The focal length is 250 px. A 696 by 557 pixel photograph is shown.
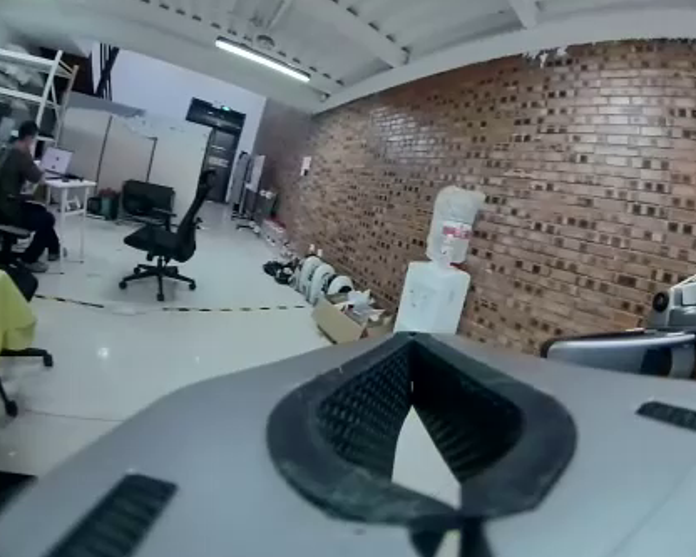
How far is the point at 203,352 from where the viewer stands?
1.653 metres

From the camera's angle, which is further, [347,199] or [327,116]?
[327,116]

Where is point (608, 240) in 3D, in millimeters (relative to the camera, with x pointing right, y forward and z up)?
(1264, 835, 109)

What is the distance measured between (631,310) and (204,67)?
500.9cm

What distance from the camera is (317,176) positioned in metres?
3.482

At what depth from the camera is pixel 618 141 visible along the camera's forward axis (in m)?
0.687

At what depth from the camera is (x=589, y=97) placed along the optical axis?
74.2 cm

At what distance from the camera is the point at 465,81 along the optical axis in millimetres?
1419

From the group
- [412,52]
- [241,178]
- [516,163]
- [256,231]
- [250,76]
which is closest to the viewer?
[516,163]

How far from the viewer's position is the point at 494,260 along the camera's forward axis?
1.390 m

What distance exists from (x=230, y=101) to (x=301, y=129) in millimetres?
3169

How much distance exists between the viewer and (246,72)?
292.8 centimetres

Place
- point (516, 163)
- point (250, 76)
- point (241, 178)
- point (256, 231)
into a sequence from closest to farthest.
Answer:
point (516, 163) < point (250, 76) < point (256, 231) < point (241, 178)

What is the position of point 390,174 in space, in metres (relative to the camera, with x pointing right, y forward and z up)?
(0.374, 2.174, 0.954)

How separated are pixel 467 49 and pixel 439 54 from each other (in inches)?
13.17

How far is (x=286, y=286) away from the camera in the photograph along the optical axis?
9.865ft

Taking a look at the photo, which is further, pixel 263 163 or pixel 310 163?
pixel 263 163

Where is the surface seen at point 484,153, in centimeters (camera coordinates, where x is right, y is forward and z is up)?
(90.1, 137.4, 82.2)

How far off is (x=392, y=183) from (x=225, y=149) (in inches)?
230.72

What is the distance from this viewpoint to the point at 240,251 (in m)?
3.818

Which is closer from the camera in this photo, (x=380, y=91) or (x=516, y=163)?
(x=516, y=163)

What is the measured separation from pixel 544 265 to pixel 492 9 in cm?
199.9

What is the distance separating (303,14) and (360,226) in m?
2.336
